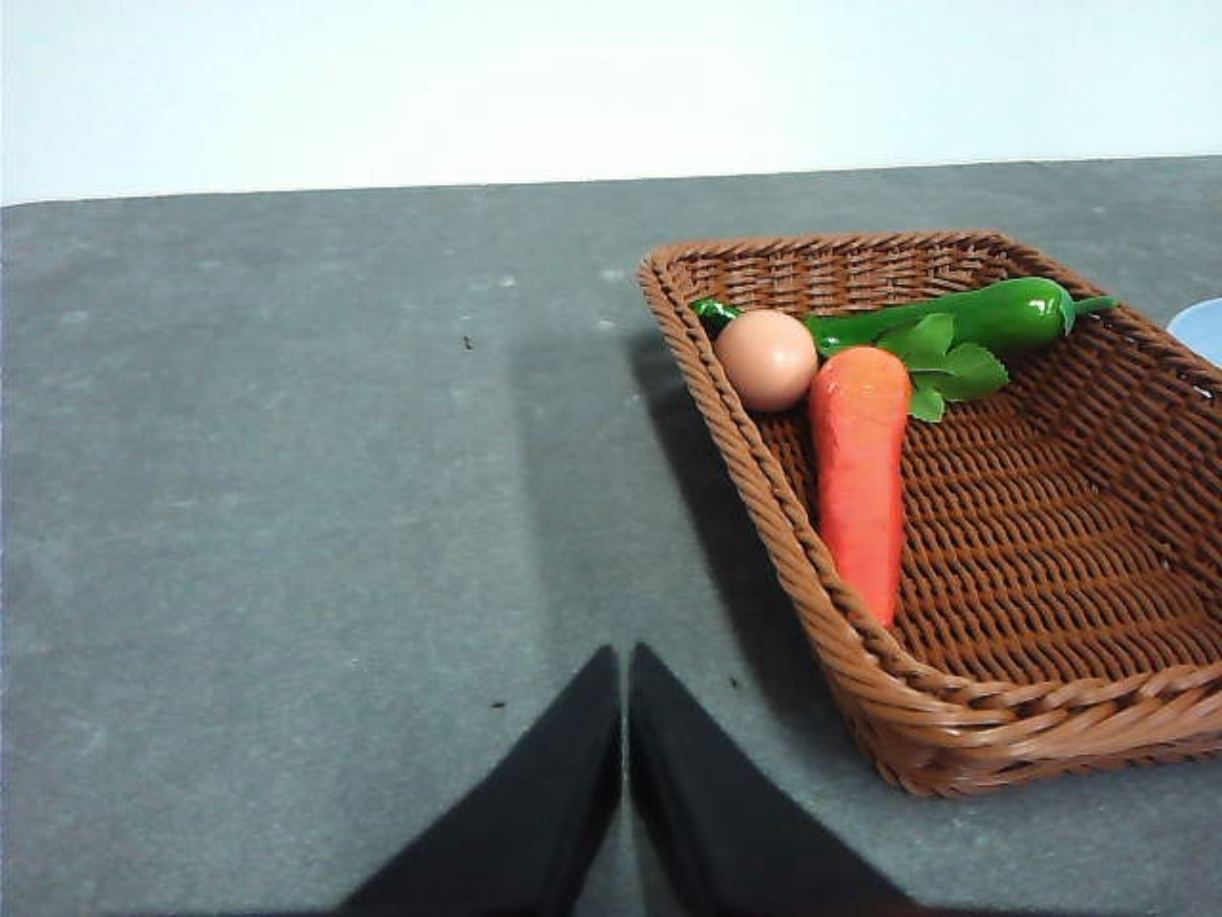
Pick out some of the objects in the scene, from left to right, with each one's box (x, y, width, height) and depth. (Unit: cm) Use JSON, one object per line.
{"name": "brown wicker basket", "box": [640, 231, 582, 564], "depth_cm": 28.5}
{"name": "brown egg", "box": [714, 309, 103, 104], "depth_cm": 36.2}
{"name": "green chili pepper", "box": [806, 277, 309, 78], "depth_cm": 37.3}
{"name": "orange carrot", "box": [808, 346, 103, 279], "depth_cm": 32.5}

